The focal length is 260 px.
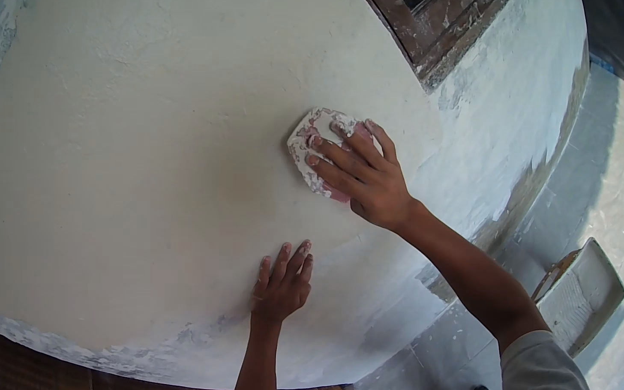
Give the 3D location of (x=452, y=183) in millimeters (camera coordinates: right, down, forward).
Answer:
(316, -31, 528)

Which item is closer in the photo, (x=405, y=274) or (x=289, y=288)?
(x=289, y=288)

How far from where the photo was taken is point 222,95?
0.25 m

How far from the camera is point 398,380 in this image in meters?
1.07

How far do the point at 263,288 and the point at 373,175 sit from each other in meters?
0.26

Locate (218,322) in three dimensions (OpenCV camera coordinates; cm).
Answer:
(-17.4, 24.4, 43.9)

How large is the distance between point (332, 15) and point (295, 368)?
0.91 m

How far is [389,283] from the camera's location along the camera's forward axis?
2.142ft

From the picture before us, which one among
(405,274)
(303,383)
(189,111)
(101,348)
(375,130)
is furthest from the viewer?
(303,383)

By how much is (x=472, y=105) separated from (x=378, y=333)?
30.86 inches

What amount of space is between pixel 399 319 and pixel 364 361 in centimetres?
33.9

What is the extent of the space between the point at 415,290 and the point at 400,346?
1.998ft

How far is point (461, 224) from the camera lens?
26.20 inches

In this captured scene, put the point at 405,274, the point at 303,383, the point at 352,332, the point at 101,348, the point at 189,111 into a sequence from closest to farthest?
1. the point at 189,111
2. the point at 101,348
3. the point at 405,274
4. the point at 352,332
5. the point at 303,383

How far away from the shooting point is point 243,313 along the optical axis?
453 mm

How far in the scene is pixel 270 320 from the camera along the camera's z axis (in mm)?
405

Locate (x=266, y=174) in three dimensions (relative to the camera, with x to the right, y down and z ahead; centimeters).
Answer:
(-5.7, -2.6, 32.5)

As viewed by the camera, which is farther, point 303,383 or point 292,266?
point 303,383

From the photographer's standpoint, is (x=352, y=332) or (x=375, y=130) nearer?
(x=375, y=130)

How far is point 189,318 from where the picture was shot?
403mm

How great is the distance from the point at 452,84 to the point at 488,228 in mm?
673

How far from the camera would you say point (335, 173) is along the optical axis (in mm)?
291

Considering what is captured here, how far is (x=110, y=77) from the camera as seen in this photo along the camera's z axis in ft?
0.60
